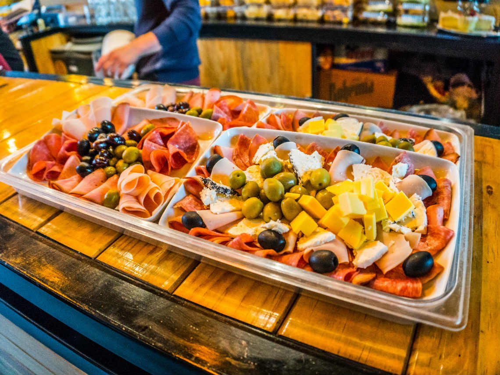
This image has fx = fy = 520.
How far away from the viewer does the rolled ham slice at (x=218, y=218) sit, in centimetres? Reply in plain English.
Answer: The camera sees the rolled ham slice at (x=218, y=218) at a depth of 48.8 centimetres.
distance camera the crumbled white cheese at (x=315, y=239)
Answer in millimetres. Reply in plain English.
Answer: The z-distance from the camera to the crumbled white cheese at (x=315, y=239) is 443 millimetres.
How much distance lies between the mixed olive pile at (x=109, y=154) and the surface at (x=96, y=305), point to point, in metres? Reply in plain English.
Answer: The mixed olive pile at (x=109, y=154) and the surface at (x=96, y=305) are 0.206 metres apart.
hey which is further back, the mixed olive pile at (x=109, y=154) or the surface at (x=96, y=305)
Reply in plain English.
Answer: Comparing the surface at (x=96, y=305) and the mixed olive pile at (x=109, y=154), the more distant object is the mixed olive pile at (x=109, y=154).
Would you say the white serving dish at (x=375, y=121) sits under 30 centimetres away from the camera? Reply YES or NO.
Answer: NO
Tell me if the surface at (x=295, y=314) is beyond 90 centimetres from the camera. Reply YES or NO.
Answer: NO
